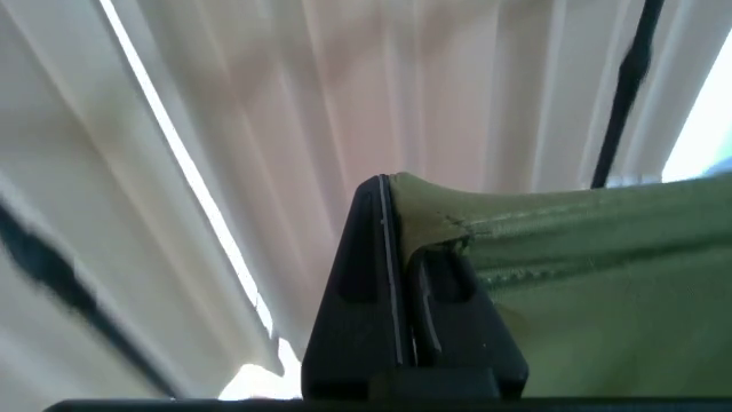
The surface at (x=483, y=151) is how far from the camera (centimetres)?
76.7cm
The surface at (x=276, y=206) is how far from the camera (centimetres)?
68.2cm
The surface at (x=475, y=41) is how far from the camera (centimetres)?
63.5cm
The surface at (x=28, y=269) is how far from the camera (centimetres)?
28.7cm
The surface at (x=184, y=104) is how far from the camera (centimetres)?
51.5cm
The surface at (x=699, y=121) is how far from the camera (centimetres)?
101.4cm
